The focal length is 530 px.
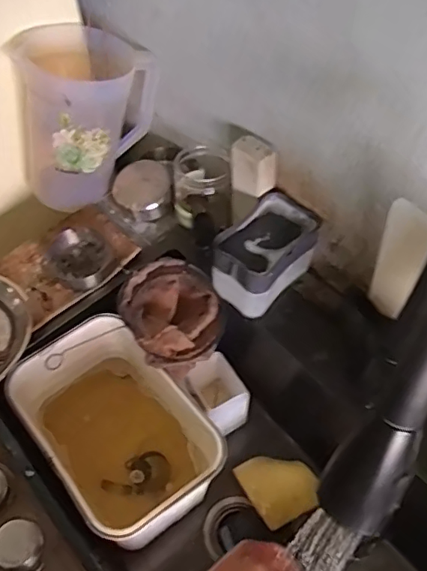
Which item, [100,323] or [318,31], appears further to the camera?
[100,323]

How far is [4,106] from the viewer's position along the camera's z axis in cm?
83.7

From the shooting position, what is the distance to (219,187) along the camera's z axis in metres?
0.801

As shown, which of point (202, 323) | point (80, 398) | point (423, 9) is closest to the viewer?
point (423, 9)

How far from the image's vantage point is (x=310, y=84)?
2.014 ft

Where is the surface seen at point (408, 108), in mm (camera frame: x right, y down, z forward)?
(182, -167, 526)

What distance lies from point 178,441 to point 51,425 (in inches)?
8.16

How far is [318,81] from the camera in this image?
23.56 inches

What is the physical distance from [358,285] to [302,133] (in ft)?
0.727

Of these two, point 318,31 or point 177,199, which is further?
point 177,199

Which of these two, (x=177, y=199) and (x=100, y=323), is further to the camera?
(x=177, y=199)

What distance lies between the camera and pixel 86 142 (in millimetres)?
783

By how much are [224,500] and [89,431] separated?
24.0cm

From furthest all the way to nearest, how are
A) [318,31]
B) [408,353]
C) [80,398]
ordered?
[80,398] > [318,31] > [408,353]

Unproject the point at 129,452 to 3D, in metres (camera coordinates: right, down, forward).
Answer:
(-0.136, 0.269, 0.841)

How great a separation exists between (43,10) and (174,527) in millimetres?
805

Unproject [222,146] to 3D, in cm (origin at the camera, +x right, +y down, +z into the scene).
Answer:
(1.0, -20.2, 78.2)

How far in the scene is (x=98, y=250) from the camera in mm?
837

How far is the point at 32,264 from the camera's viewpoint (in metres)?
0.818

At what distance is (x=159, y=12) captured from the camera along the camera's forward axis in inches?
29.25

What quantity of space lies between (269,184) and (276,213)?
41mm

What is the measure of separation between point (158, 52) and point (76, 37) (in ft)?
0.445

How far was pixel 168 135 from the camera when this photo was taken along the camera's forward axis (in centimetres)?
90.6
